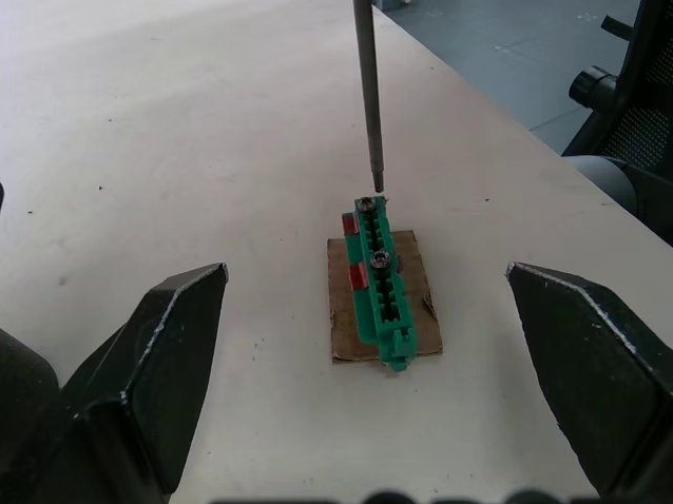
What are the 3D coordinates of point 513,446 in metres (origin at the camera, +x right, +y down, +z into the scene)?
(0.037, 0.041, 0.088)

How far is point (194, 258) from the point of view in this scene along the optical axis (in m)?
0.13

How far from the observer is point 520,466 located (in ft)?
0.28

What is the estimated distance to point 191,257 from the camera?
0.432ft

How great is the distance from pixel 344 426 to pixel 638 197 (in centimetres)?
26.4

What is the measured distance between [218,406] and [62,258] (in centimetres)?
8.0

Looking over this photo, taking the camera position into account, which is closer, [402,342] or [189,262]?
[402,342]

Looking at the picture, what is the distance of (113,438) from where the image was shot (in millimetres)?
56

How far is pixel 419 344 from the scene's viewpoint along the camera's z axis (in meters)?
0.10

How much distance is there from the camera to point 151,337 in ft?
0.21

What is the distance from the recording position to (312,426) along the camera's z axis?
96mm

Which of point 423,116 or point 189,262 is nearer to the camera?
point 189,262

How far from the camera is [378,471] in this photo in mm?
88

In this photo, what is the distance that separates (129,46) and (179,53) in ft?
0.12

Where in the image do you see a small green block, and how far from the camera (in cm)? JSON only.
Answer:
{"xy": [380, 279], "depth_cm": 10.5}

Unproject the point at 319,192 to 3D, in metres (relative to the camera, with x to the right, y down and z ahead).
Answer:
(-0.007, -0.021, 0.145)

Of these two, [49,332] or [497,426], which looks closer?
[497,426]

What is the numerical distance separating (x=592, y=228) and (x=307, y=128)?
0.11m
